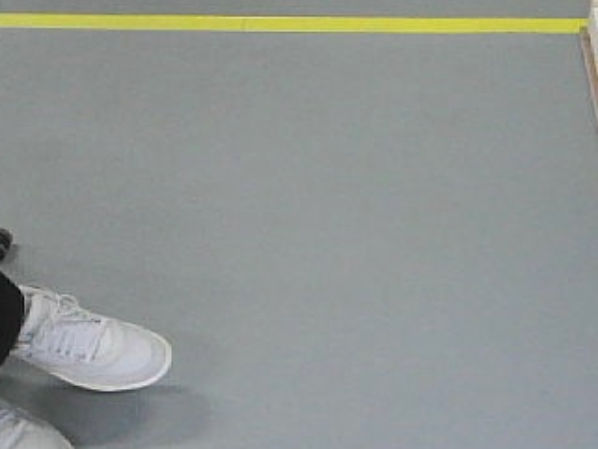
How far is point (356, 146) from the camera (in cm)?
185.1
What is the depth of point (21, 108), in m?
1.957
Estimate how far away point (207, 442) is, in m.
1.428
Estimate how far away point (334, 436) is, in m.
1.441
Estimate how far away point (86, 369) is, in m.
1.359
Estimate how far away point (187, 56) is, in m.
2.070
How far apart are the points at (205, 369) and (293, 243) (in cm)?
29.9
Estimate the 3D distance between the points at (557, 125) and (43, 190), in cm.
103.6
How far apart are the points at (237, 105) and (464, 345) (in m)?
0.764
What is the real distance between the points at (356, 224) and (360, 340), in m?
0.265
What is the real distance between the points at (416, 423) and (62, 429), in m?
0.556
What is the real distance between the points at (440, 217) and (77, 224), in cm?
69.5
